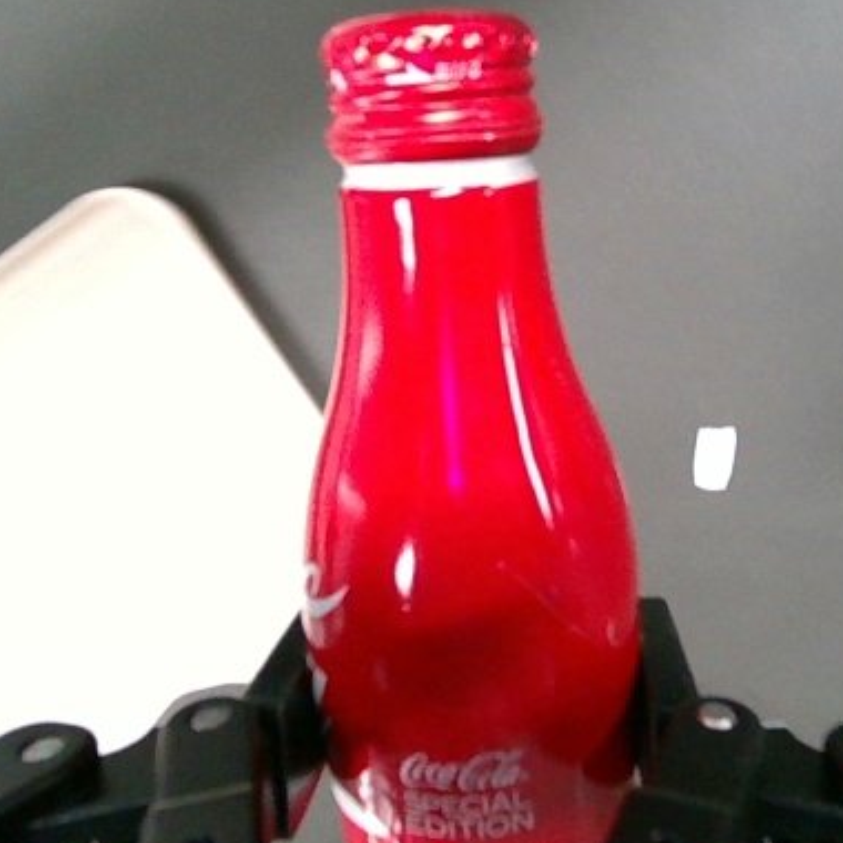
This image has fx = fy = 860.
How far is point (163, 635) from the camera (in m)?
0.431
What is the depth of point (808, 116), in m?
0.369
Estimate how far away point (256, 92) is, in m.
0.392
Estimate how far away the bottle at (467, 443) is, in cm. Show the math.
Actual size ≈ 4.1 cm
Edges: (322, 443), (606, 443)
Apparent size = 606 - 322 = 284 px
Depth = focal length * actual size / apparent size = 860 * 4.1 / 284 = 12.4 cm
